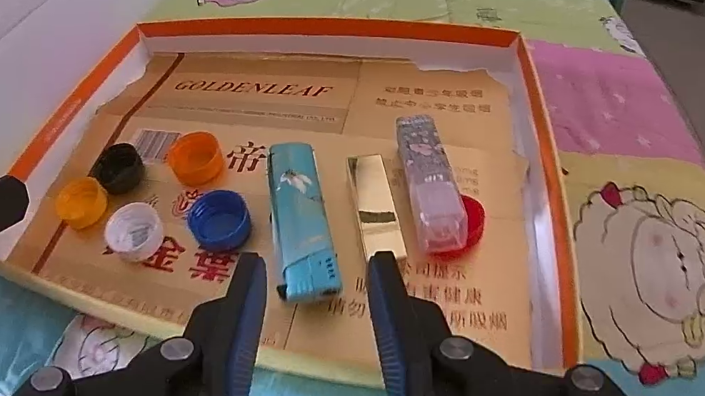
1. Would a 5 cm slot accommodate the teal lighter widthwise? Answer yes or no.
yes
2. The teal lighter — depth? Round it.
18 cm, roughly.
